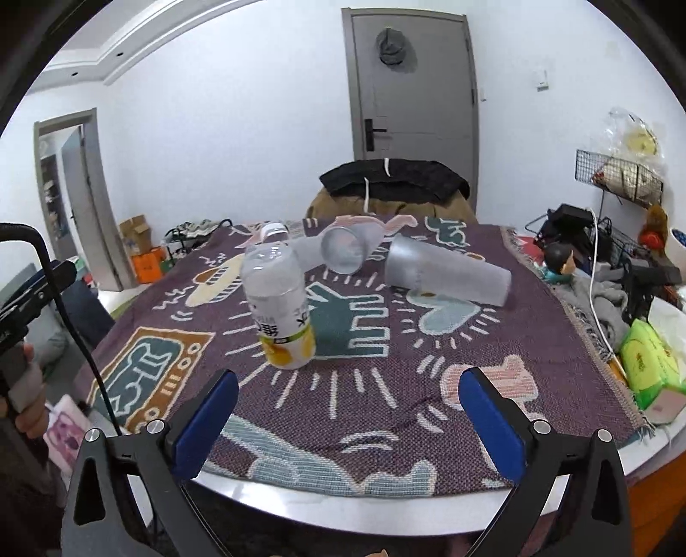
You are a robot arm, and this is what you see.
Question: If the wrist camera were rolled a half turn about its viewing axis before the shot, which side of the bottle located at 272,275 would the frosted cup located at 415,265 appear on, right or left?
Answer: Left

Question: Pushing the bottle located at 272,275 in a straight line until it touches the frosted cup: which way does the bottle located at 272,275 travel in the camera's view, right or left?
Answer: Right

